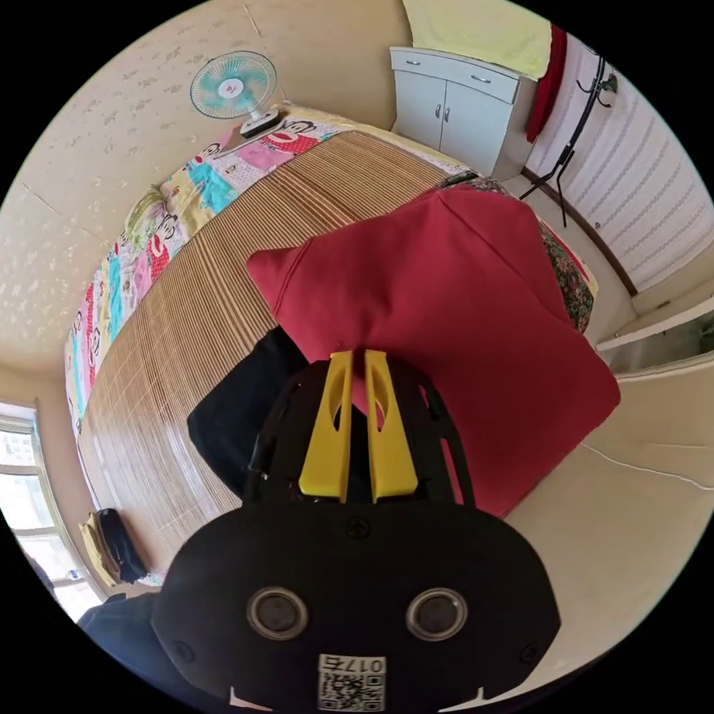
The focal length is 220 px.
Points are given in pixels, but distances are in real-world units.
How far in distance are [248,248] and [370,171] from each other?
1.023 feet

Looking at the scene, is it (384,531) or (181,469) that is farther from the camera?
(181,469)

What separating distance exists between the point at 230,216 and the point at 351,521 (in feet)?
2.050

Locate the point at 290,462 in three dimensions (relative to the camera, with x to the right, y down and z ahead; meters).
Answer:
(-0.022, 0.034, 0.064)

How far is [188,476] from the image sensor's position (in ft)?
1.117

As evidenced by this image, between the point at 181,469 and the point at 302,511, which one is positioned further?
the point at 181,469

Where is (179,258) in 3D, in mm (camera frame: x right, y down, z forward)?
(-479, -265, 433)

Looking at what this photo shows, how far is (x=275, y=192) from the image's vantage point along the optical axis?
402 millimetres

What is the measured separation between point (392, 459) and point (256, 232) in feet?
1.632

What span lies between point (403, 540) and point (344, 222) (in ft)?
1.406

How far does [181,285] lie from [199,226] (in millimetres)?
189

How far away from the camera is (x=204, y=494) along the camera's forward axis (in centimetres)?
32.9

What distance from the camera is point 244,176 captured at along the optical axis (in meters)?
0.448

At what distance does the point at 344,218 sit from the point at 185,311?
0.400 meters

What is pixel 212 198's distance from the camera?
460mm

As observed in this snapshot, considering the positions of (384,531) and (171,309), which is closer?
(384,531)

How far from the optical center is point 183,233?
45.6 centimetres

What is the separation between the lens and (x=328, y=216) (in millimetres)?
363

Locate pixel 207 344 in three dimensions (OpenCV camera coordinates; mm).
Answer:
(-296, -24, 370)

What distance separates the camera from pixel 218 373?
0.356 metres

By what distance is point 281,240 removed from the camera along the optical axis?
0.372 m
